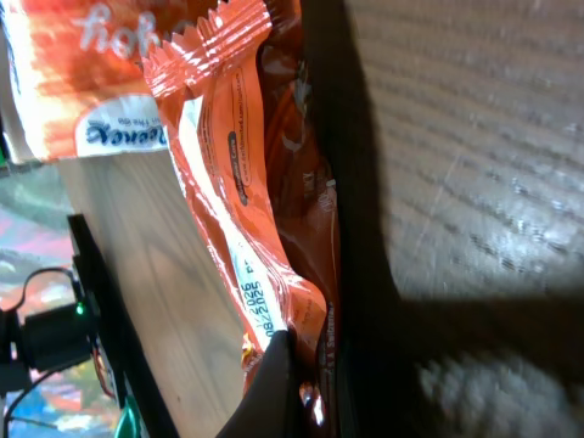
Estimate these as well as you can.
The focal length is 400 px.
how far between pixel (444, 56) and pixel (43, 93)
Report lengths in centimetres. 10.0cm
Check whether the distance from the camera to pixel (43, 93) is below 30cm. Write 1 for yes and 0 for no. 1
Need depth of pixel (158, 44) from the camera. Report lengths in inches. 3.9in
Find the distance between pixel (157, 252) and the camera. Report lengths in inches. 9.7in
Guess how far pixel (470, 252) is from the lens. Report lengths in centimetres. 6.4cm
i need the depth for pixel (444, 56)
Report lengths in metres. 0.060m
